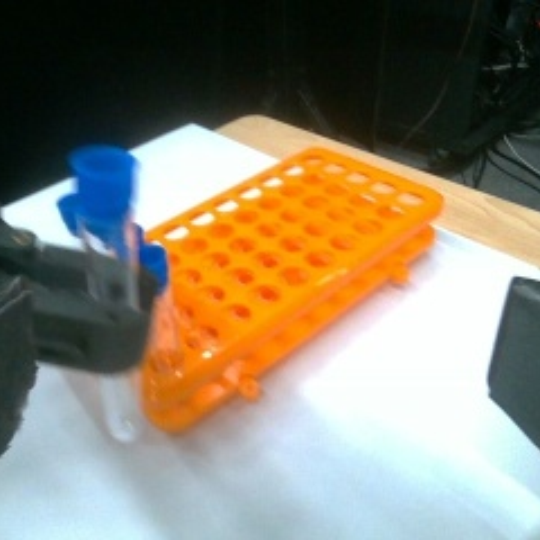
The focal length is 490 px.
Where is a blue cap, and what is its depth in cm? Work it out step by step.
Location: (104, 165)
Endpoints: (78, 188), (136, 172)
Apparent size = sqrt((136 - 78)^2 + (188 - 172)^2) = 60 px
Physical size: about 1.5 cm
Distance = focal length * physical size / apparent size = 490 * 1.5 / 60 = 12.2 cm
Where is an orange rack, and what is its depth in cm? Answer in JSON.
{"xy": [316, 230], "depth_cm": 32.4}
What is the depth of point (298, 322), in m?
0.294
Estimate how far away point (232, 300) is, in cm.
27.6
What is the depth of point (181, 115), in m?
1.430
